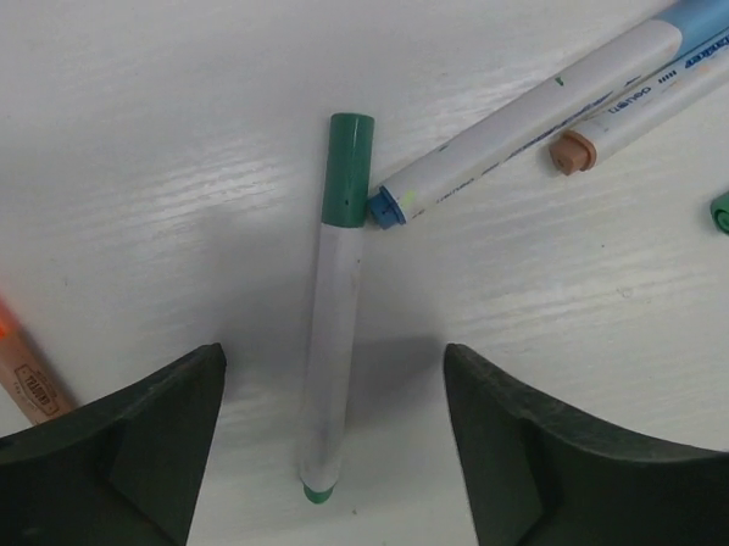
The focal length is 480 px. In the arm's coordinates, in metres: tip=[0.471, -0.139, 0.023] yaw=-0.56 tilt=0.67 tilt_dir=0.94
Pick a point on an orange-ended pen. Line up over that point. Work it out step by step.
Orange-ended pen: pixel (27, 380)
Going straight down, the gripper lands at: (333, 349)
Offset right in the image ≈ -0.093 m
Offset up in the image ≈ -0.006 m
Image right, in the arm's axes = (cos(yaw), sin(yaw)) = (cos(-0.56), sin(-0.56)) = (0.847, -0.531)
Image up, in the arm's axes = (-sin(yaw), cos(yaw)) = (0.531, 0.847)
Move = offset right × image right + offset up × image up = -0.093 × (0.847, -0.531) + (-0.006) × (0.531, 0.847) = (-0.082, 0.044) m
New position = tip + move = (0.471, -0.139) + (-0.082, 0.044) = (0.389, -0.095) m
Distance to move = √((-0.082)² + 0.044²) = 0.093 m
Lined up already (within 0.02 m)? 0.093 ≥ 0.02, so no
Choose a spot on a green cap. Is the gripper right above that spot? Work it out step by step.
Green cap: pixel (346, 179)
Going straight down, the gripper lands at: (333, 349)
Offset right in the image ≈ 0.005 m
Offset up in the image ≈ 0.053 m
Image right, in the arm's axes = (cos(yaw), sin(yaw)) = (cos(-0.56), sin(-0.56)) = (0.847, -0.531)
Image up, in the arm's axes = (-sin(yaw), cos(yaw)) = (0.531, 0.847)
Move = offset right × image right + offset up × image up = 0.005 × (0.847, -0.531) + 0.053 × (0.531, 0.847) = (0.032, 0.042) m
New position = tip + move = (0.471, -0.139) + (0.032, 0.042) = (0.503, -0.097) m
Distance to move = √(0.032² + 0.042²) = 0.053 m
Lined up (within 0.02 m)? 0.053 ≥ 0.02, so no
